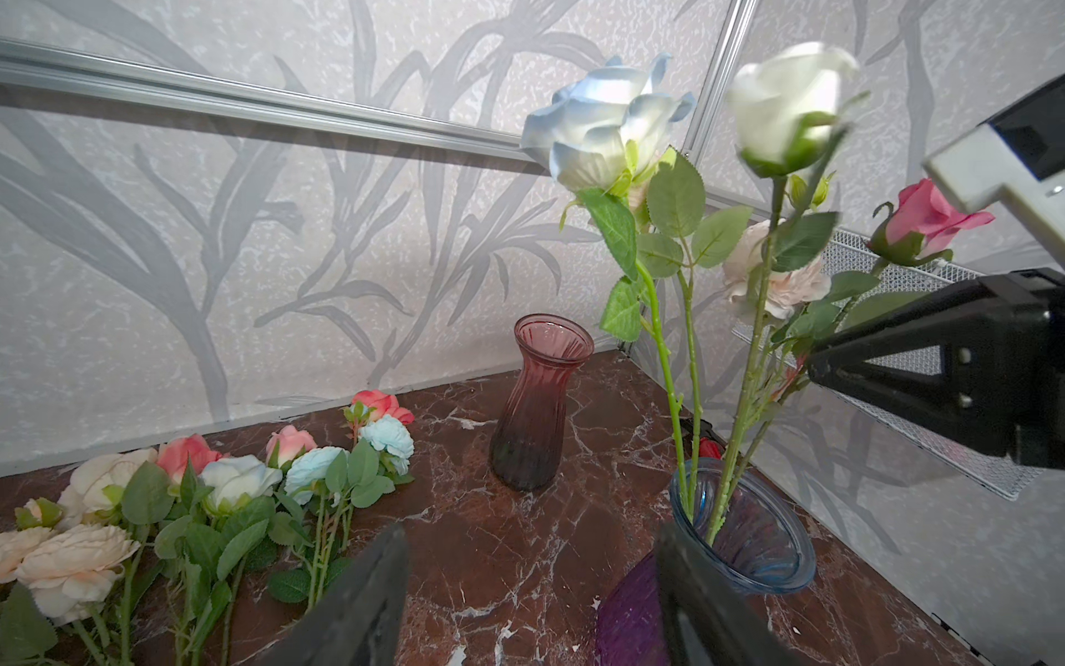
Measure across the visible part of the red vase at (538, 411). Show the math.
Real size ≈ 22.6 cm
Edges: (522, 490), (558, 317)
Apparent size = sqrt((558 - 522)^2 + (490 - 317)^2) = 177 px
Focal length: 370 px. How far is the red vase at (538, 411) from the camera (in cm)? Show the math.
Depth = focal length * real size / apparent size = 370 * 22.6 / 177 = 47.2 cm
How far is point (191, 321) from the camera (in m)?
0.47
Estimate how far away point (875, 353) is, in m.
0.20
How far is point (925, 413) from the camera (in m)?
0.19
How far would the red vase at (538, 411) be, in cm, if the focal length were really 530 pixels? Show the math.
Depth = focal length * real size / apparent size = 530 * 22.6 / 177 = 67.7 cm
